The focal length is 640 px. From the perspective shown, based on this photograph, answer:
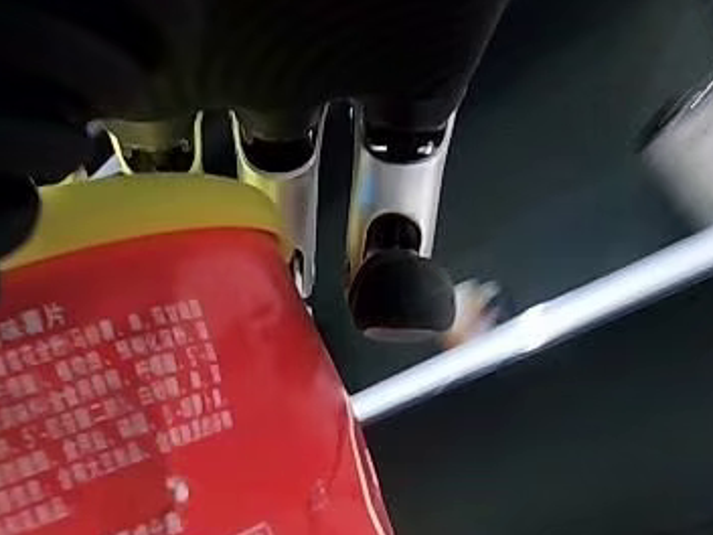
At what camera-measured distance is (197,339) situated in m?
0.084

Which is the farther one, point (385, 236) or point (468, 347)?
point (468, 347)

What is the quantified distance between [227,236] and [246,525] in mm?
42

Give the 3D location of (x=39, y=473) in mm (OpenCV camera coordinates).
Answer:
(-39, 25, 72)

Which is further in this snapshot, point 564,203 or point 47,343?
point 564,203

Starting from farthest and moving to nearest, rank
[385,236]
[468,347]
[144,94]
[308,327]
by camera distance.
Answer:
1. [468,347]
2. [385,236]
3. [308,327]
4. [144,94]

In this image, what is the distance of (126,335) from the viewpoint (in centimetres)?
8.0

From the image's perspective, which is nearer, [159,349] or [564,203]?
[159,349]

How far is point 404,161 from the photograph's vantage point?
12.3cm

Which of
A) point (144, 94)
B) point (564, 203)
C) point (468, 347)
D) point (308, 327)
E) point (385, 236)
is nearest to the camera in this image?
point (144, 94)

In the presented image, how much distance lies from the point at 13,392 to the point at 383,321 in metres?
0.069

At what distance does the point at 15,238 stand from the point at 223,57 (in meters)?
0.030

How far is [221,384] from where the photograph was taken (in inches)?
3.31

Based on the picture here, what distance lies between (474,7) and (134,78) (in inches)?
1.44

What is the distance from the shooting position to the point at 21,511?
0.071 meters

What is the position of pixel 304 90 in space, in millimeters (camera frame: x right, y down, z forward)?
(-6, -21, 81)

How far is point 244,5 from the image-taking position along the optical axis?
0.223 ft

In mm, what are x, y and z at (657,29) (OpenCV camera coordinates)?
(279, -219, 693)

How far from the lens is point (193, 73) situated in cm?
7.3

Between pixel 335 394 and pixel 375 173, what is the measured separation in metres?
0.047

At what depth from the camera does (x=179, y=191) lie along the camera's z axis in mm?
94

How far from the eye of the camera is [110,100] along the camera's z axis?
6.4 cm

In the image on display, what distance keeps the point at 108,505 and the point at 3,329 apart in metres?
0.026
